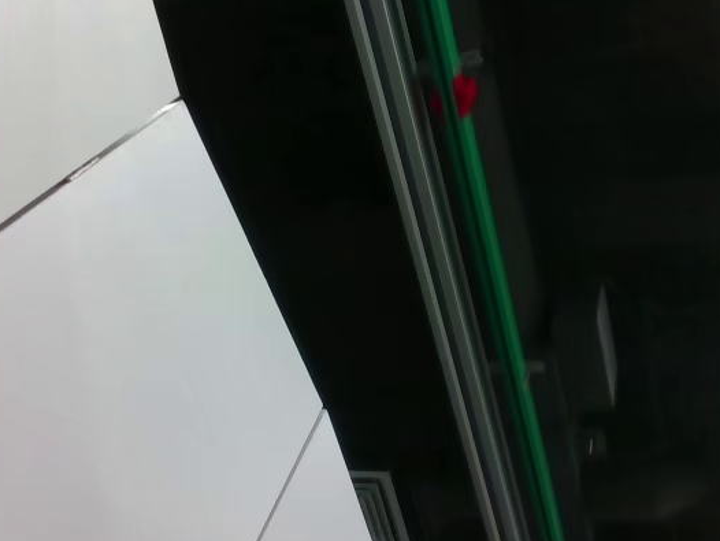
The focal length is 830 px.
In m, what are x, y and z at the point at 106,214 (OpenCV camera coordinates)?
(-0.196, -0.043, 0.641)

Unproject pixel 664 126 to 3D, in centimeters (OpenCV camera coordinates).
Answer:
(68.4, -32.4, 189.5)

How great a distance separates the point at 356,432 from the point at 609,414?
27.81 inches

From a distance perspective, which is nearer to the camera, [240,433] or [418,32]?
[240,433]

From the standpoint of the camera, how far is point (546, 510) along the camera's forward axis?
7.745 ft

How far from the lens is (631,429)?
235.6cm

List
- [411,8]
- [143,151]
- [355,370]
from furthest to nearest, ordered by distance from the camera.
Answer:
[355,370]
[411,8]
[143,151]

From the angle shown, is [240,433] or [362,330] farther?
[362,330]

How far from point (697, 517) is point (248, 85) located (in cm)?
175.1

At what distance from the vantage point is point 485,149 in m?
1.956

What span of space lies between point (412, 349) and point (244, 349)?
1342mm

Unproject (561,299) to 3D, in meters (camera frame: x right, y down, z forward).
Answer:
(0.519, 0.074, 2.162)

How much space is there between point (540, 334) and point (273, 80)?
959 mm

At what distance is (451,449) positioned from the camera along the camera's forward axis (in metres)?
2.264

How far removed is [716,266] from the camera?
2.019 m

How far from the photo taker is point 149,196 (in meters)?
0.691

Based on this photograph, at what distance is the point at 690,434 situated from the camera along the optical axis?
7.548ft

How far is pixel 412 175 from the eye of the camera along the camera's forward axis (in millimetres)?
1822

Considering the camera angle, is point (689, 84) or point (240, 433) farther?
point (689, 84)

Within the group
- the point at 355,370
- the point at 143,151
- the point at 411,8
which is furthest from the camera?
the point at 355,370

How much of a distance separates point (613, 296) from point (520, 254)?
10.40 inches

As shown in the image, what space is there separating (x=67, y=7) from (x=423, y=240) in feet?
4.387

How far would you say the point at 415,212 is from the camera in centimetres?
186.4
